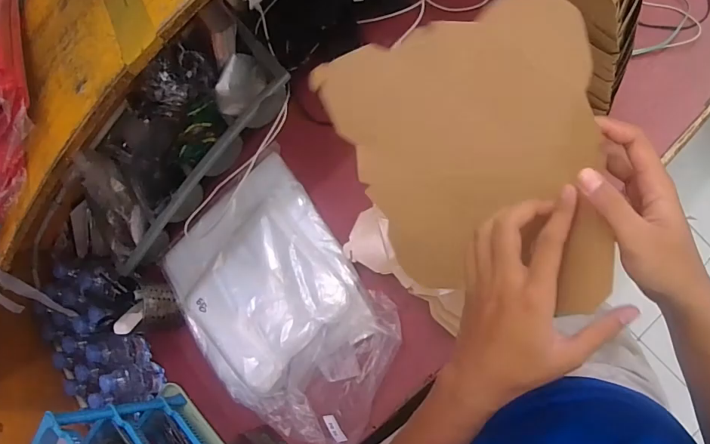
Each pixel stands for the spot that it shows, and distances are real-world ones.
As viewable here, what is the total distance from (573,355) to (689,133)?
0.531m

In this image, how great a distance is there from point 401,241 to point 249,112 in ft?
1.480

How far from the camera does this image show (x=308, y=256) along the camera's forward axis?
2.348 ft

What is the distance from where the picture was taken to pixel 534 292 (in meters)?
0.298

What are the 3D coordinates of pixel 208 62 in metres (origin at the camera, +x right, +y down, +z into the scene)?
(-0.293, -0.284, 0.816)

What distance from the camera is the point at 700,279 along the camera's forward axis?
252mm

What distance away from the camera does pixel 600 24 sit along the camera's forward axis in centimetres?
37.7

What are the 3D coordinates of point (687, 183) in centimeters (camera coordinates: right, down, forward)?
(108.1, -11.6, 123.8)

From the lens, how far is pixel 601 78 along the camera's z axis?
18.26 inches

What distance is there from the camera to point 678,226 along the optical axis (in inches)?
10.07

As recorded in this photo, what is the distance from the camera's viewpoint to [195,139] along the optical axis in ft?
2.575

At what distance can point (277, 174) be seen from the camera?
78.7cm

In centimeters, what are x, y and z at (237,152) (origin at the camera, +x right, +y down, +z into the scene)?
(-22.0, -11.9, 82.4)

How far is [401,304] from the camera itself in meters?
0.706
